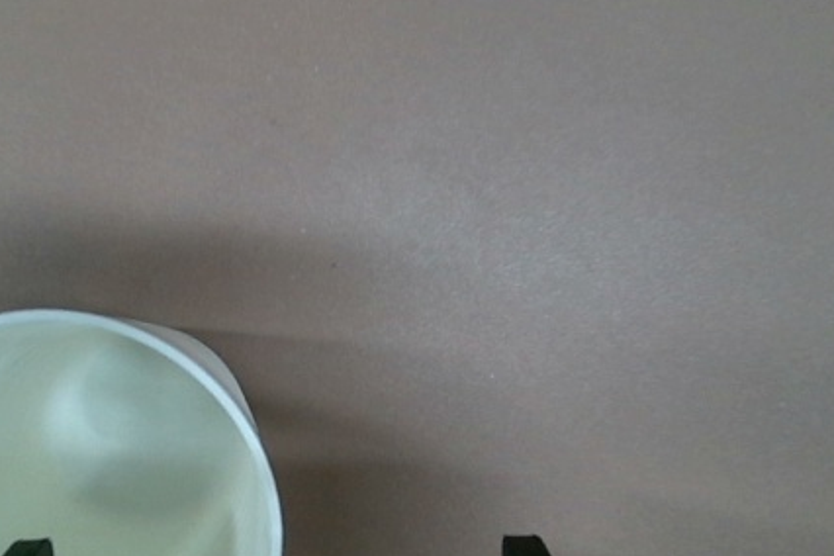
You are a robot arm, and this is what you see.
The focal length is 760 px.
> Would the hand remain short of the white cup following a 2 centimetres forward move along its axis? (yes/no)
Yes.
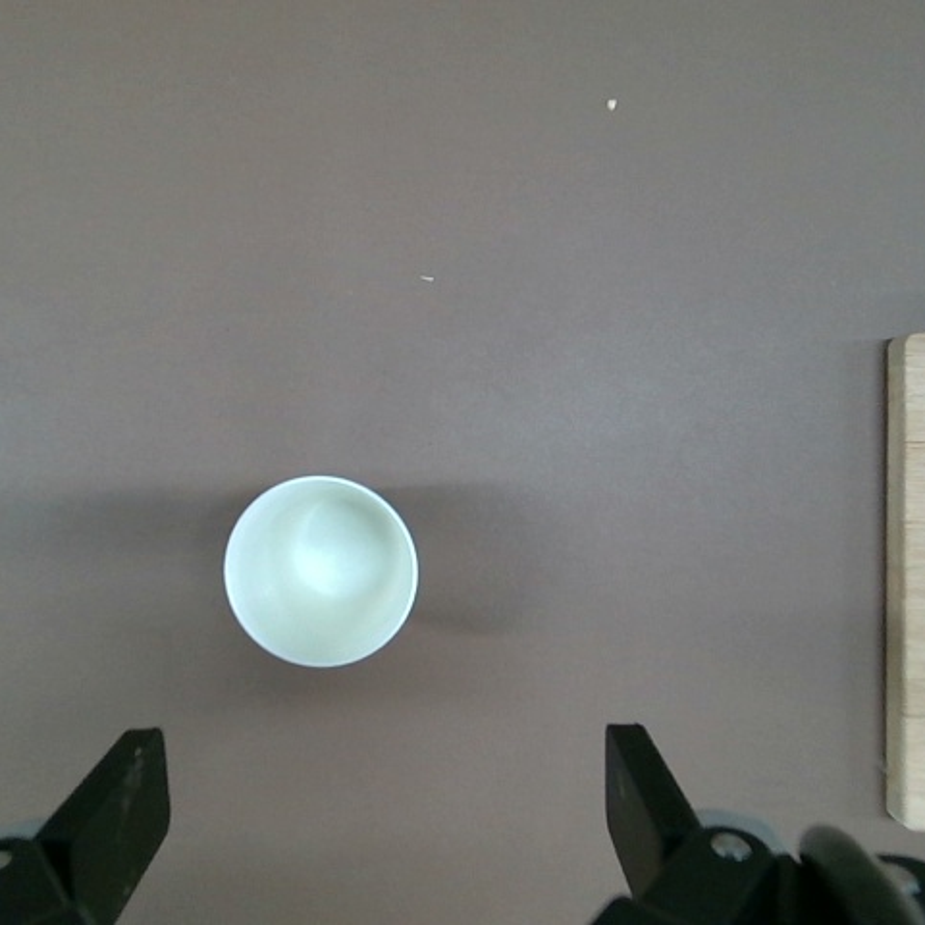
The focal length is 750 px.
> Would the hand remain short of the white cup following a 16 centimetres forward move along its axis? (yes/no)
Yes.
